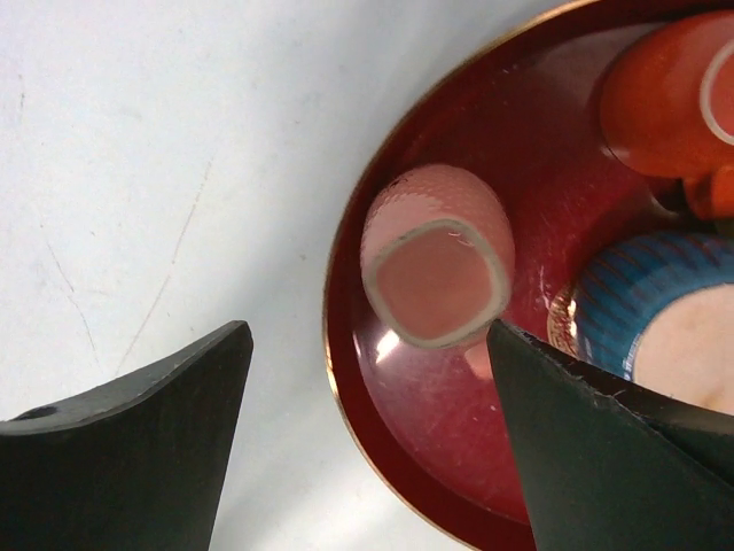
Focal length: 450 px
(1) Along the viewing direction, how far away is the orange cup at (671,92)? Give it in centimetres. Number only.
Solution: 15.9
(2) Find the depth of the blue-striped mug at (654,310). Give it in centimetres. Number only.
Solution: 16.6
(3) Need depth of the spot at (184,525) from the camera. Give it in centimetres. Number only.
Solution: 9.8
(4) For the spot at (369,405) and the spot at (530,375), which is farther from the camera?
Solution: spot at (369,405)
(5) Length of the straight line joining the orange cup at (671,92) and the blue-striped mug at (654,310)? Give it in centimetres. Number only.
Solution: 7.9
